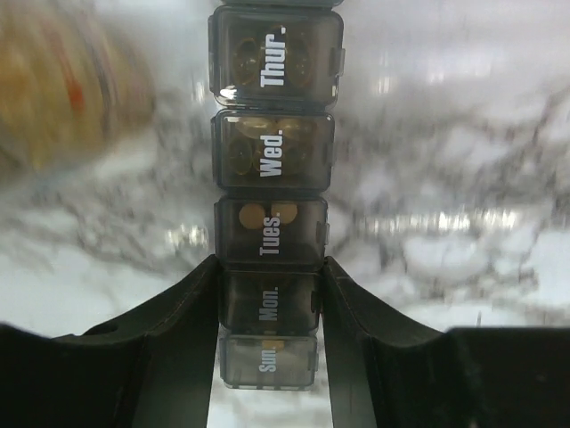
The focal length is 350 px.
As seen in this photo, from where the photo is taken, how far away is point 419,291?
161 mm

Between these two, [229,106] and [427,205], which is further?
[427,205]

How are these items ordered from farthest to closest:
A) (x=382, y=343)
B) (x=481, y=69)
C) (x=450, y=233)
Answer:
1. (x=450, y=233)
2. (x=481, y=69)
3. (x=382, y=343)

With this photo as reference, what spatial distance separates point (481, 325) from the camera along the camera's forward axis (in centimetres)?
16.9

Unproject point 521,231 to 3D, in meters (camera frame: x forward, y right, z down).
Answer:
(0.151, 0.102, 0.006)

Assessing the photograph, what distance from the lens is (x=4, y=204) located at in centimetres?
14.0

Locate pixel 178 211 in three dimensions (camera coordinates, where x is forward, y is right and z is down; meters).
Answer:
(0.144, -0.045, -0.003)

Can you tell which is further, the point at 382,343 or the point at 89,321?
the point at 89,321

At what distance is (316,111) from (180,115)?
2.05 inches

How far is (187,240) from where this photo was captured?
148 mm

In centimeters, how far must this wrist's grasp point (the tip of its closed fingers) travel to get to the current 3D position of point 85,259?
8.1

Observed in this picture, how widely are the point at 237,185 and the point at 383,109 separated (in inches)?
2.45

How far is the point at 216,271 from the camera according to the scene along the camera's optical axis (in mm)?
130

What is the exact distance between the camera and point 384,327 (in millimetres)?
74

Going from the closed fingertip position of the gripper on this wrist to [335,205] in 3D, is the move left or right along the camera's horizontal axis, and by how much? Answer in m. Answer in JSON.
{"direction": "right", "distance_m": 0.026}

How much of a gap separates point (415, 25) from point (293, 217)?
0.261 ft

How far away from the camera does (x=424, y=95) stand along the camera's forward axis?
130 mm

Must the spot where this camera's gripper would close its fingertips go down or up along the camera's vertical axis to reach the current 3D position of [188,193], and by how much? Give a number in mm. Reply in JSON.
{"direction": "up", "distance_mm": 29}

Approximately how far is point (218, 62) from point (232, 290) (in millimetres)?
78

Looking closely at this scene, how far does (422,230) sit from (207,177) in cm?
9.3

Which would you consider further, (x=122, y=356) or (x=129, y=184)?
(x=129, y=184)

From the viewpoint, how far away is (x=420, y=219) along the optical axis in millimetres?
148

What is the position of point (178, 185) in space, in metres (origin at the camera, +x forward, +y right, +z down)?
(0.140, -0.044, -0.013)

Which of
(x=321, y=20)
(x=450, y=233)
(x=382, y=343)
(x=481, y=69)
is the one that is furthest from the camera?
(x=450, y=233)

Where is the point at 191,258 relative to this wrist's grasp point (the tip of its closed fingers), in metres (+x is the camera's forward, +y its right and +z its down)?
(0.002, -0.035, -0.001)

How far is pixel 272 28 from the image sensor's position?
0.342 feet

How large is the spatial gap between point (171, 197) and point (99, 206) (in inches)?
1.19
